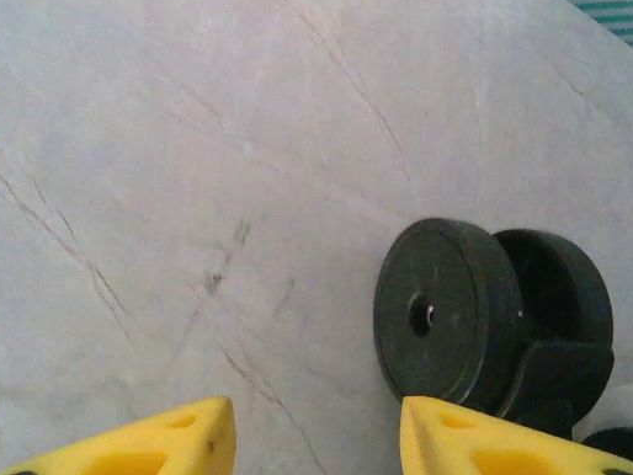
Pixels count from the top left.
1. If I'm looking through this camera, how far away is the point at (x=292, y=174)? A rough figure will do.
Around 16cm
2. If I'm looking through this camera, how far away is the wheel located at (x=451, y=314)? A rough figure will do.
Around 14cm
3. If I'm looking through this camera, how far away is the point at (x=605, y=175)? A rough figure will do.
Around 22cm
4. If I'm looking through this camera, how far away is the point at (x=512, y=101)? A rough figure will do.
Around 21cm
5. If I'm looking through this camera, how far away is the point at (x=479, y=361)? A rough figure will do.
Around 13cm
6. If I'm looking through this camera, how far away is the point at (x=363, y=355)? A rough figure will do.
Around 16cm
